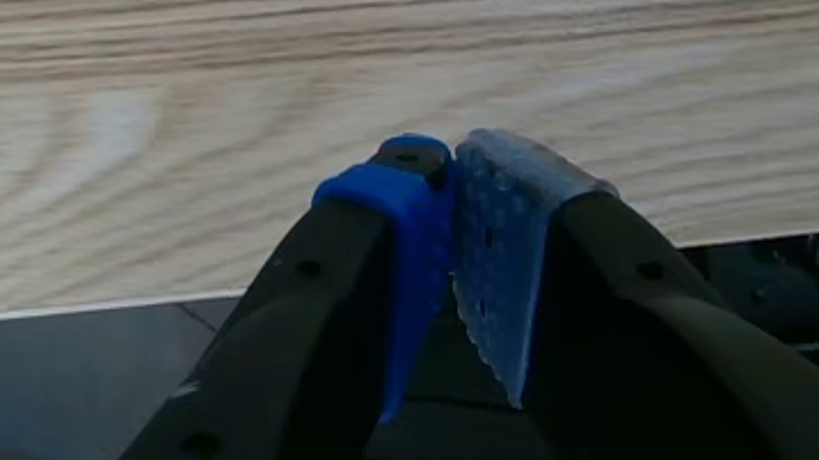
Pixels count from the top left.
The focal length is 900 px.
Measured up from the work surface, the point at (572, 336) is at 5.0cm.
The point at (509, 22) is 0.0cm above the work surface.
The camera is 14.8cm above the work surface.
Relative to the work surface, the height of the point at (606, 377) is 5.7cm.
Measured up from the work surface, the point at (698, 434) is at 7.2cm.
